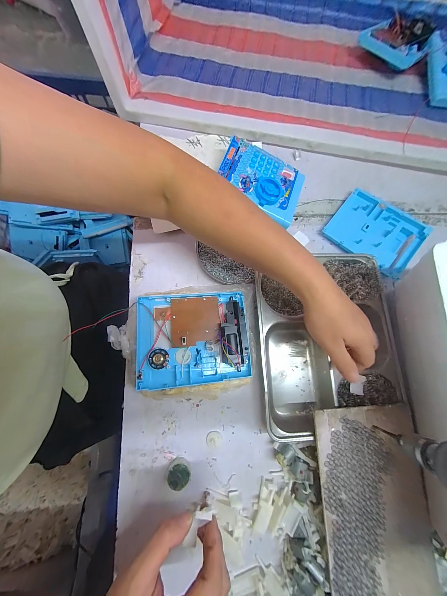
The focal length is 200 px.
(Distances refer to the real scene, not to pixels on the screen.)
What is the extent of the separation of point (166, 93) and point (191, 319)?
48.7 centimetres

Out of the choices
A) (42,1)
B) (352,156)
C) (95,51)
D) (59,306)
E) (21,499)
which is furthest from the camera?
(42,1)

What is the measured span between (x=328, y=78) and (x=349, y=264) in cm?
46.4

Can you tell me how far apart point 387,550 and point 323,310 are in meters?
0.326

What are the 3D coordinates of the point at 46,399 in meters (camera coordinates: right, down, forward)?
(-0.197, 0.113, 0.225)

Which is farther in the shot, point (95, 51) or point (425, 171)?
point (425, 171)

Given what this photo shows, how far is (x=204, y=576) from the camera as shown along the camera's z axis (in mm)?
165

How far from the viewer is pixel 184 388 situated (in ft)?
0.936

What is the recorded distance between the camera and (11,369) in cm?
19.4

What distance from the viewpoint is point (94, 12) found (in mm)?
302

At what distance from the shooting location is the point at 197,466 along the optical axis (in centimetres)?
30.1

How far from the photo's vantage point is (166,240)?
1.242ft

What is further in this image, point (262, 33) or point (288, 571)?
point (262, 33)

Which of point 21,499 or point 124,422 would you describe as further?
point 21,499

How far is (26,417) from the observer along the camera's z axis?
0.199 meters

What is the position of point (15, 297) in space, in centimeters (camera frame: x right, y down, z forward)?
(-20.8, -0.1, 20.3)

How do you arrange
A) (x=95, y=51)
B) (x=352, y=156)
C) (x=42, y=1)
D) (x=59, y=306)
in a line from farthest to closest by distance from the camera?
1. (x=42, y=1)
2. (x=352, y=156)
3. (x=95, y=51)
4. (x=59, y=306)

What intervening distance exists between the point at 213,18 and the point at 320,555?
107.3 centimetres

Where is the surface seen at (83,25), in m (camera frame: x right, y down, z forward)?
(-0.218, -0.424, 0.314)

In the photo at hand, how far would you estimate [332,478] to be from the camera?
268mm

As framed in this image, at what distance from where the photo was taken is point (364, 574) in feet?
0.820

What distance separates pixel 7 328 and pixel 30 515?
0.919 m

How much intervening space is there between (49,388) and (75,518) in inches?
31.29
